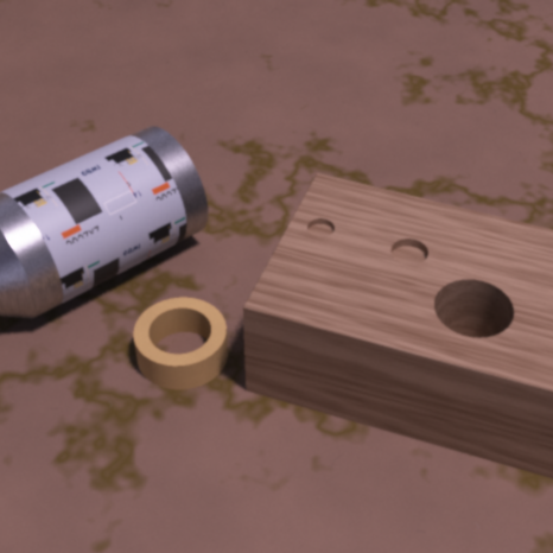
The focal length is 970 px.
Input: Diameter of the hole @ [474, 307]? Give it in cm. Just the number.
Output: 3.8
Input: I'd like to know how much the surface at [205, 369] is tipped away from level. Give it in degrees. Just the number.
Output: 90
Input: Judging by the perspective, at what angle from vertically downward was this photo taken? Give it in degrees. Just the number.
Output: 45
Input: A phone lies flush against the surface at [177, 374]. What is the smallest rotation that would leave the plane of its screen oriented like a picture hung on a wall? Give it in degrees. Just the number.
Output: 0
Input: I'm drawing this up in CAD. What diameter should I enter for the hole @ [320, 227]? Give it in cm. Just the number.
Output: 1.4
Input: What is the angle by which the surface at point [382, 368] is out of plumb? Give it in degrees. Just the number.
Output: 0
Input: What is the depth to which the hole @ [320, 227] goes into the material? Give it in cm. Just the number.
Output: 0.4
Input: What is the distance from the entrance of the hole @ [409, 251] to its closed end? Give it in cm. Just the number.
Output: 0.5
